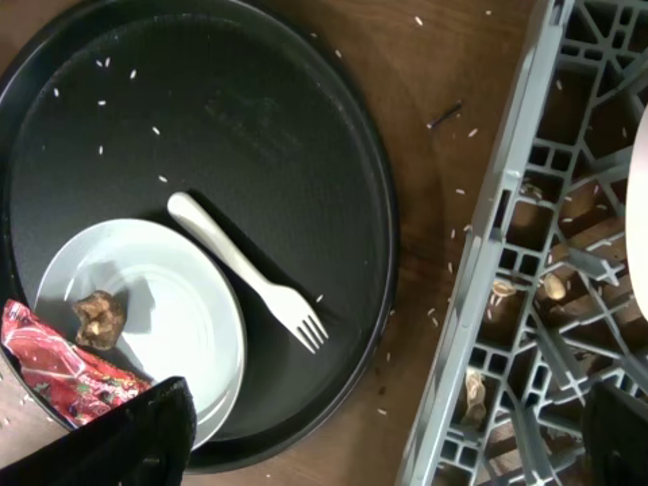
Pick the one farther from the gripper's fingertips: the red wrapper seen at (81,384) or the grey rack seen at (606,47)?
red wrapper
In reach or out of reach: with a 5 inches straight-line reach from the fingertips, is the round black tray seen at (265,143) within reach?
no
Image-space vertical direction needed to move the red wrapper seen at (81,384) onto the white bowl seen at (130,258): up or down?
up
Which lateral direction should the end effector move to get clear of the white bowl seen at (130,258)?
right
